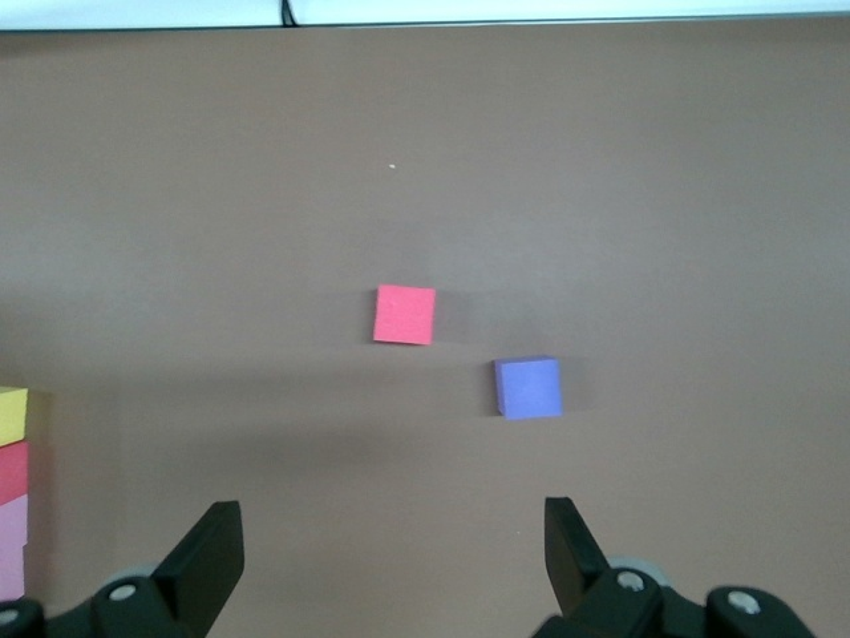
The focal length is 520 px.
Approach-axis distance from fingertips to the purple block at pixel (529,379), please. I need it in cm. 37.3 cm
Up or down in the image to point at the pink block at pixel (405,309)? up
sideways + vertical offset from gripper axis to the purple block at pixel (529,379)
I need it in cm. right 12.0 cm and down 4.5 cm
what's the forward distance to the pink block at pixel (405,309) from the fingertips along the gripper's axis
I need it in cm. 38.1 cm
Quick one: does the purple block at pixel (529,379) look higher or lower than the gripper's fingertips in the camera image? higher
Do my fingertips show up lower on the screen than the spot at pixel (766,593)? no
